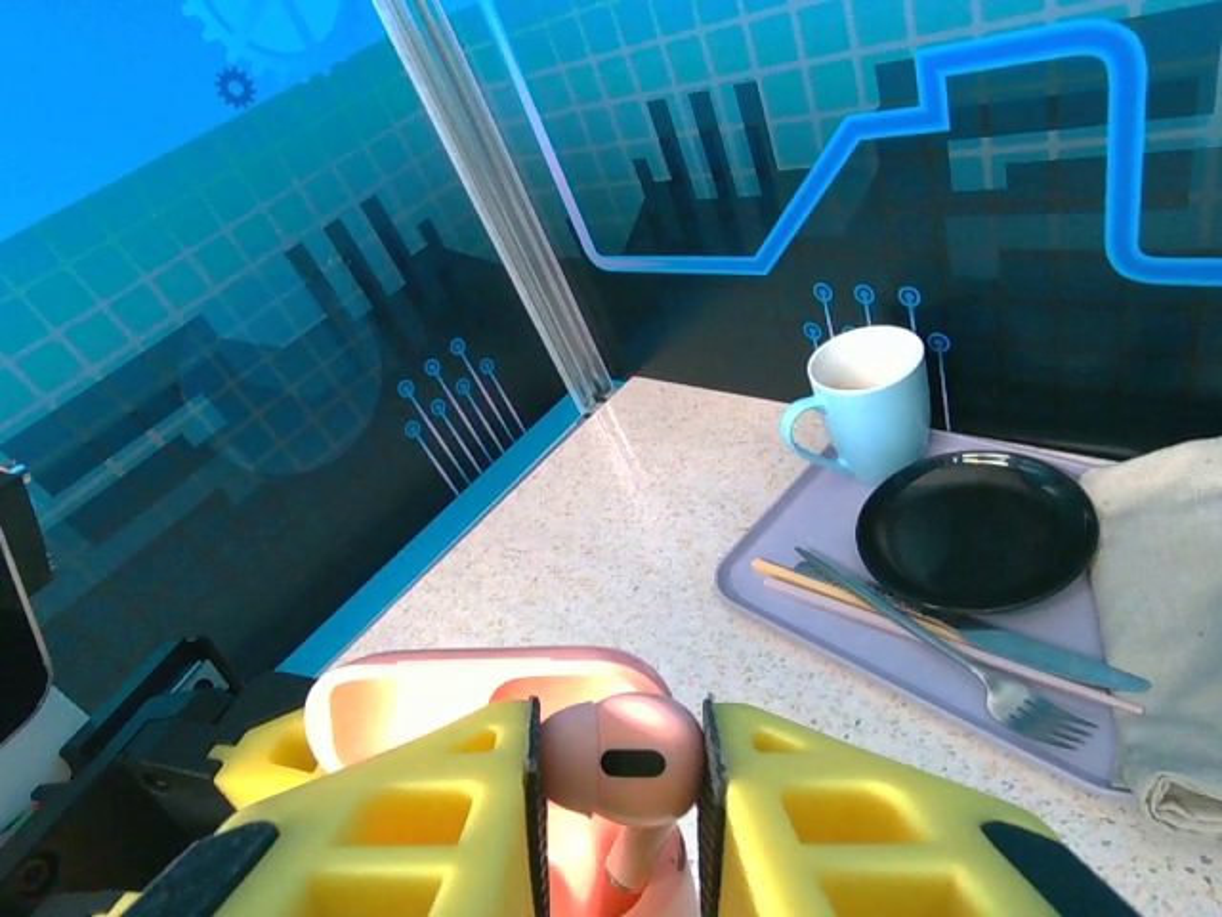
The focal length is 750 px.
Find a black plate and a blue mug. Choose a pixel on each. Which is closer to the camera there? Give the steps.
Black plate: at (982, 533), depth ~ 50.9 cm
Blue mug: at (867, 373), depth ~ 57.7 cm
Compare the depths: 50.9 < 57.7
Answer: black plate
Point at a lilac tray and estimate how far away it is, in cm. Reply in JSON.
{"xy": [816, 511], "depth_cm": 59.3}
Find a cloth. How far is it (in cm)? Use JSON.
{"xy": [1156, 574], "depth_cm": 42.8}
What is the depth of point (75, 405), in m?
0.575
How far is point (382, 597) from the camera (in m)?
0.746
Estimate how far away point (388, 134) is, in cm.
70.3
